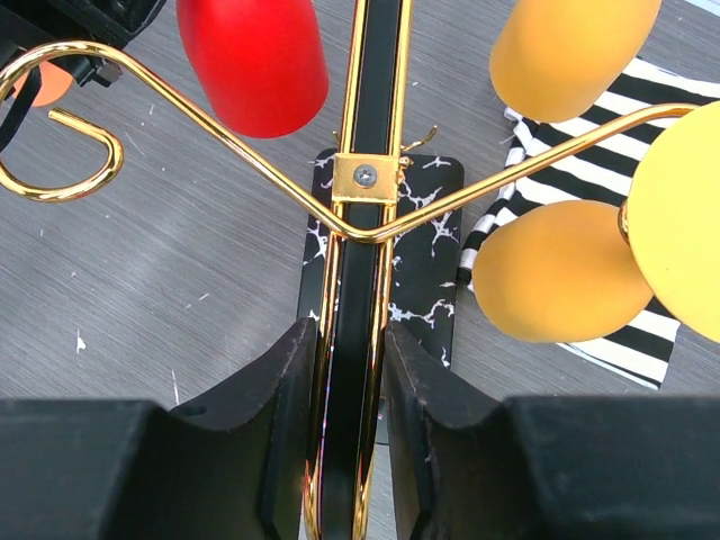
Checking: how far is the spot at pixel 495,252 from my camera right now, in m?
0.253 m
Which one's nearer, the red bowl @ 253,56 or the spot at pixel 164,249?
the red bowl @ 253,56
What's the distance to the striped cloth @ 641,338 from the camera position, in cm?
38.7 cm
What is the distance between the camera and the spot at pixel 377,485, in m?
0.390 m
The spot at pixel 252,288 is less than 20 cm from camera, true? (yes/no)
no
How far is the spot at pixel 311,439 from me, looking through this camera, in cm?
13.2 cm
